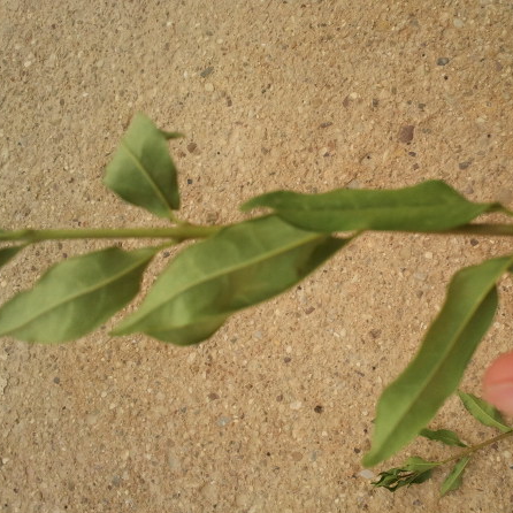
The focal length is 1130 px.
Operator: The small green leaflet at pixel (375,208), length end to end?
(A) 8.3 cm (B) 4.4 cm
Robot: B
